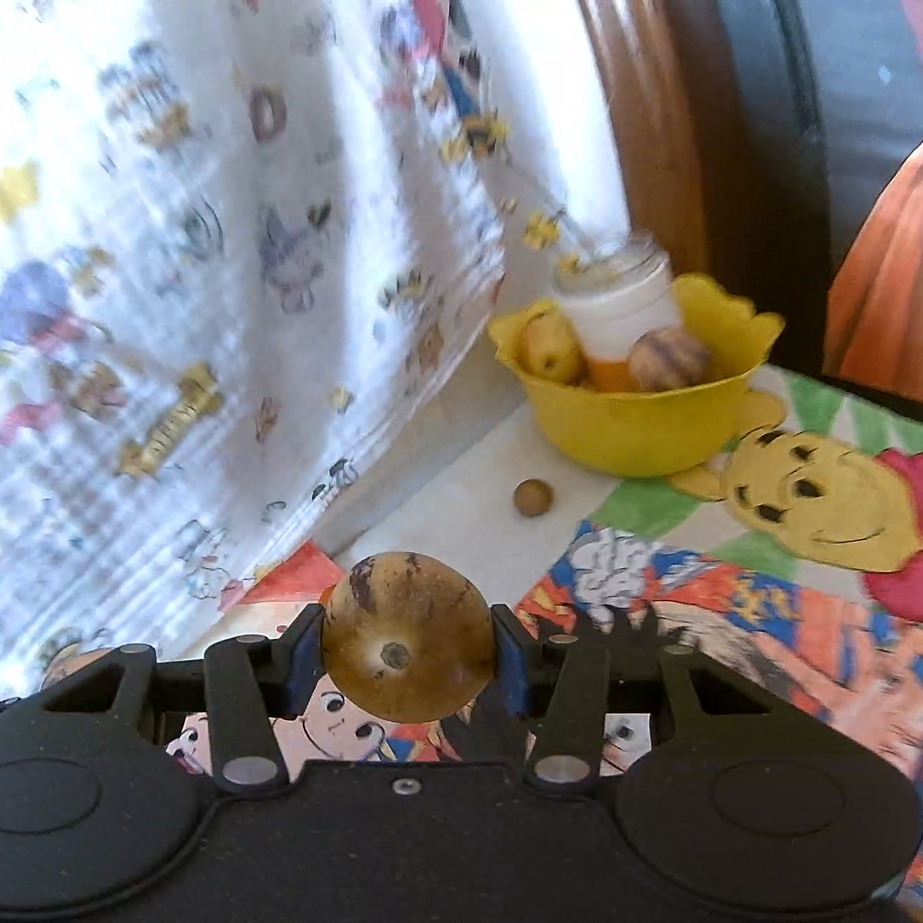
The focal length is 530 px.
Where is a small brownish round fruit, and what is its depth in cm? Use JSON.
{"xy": [407, 629], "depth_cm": 12.2}
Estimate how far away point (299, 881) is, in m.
0.038
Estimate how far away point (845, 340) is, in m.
0.483
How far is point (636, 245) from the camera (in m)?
0.312
